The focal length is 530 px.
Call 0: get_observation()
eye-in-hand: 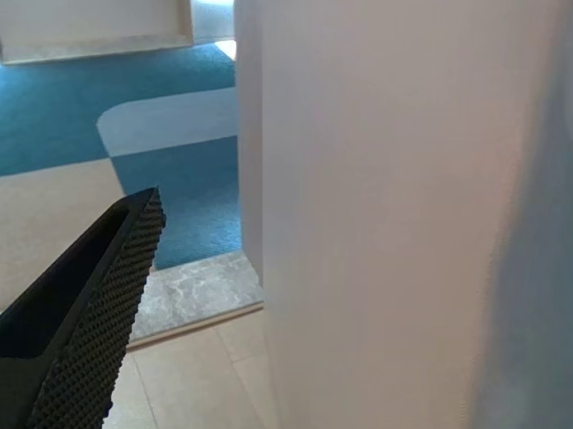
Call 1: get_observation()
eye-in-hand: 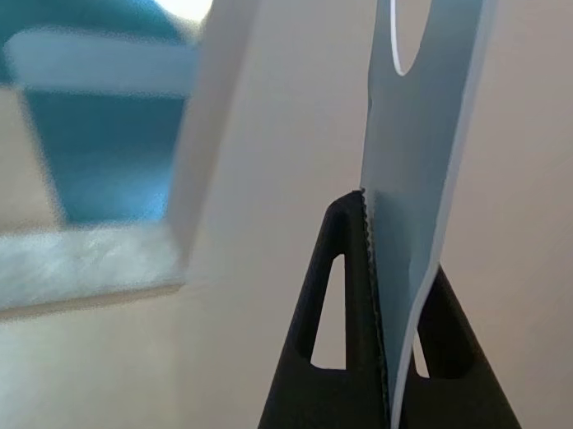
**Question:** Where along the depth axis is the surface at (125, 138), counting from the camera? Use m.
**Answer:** The camera is 1.76 m from the surface at (125, 138).

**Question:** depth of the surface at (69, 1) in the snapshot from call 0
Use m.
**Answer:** Depth: 2.74 m.

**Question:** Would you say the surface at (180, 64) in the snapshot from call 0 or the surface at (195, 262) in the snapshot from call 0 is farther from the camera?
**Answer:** I think the surface at (180, 64) in the snapshot from call 0.

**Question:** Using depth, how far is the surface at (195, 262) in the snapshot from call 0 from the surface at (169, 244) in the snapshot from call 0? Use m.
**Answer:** They're about 0.13 m apart.

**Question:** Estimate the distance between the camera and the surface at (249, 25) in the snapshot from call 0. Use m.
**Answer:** 1.05 m, roughly.

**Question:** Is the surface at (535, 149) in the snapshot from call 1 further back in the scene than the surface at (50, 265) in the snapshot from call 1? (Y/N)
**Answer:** N

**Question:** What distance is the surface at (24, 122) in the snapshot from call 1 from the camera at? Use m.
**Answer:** Somewhere near 1.66 m.

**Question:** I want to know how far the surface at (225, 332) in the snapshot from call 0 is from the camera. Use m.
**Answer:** About 1.31 m from the camera.

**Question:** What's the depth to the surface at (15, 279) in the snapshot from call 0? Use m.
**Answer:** The surface at (15, 279) in the snapshot from call 0 sits about 1.45 m away.

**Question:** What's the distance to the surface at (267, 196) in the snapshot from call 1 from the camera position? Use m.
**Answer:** 0.71 m from the camera.

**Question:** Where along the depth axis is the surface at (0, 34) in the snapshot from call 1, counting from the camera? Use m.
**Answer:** That's 2.01 m.

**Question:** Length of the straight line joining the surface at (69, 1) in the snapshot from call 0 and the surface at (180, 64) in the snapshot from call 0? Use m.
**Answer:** The distance is about 0.61 m.

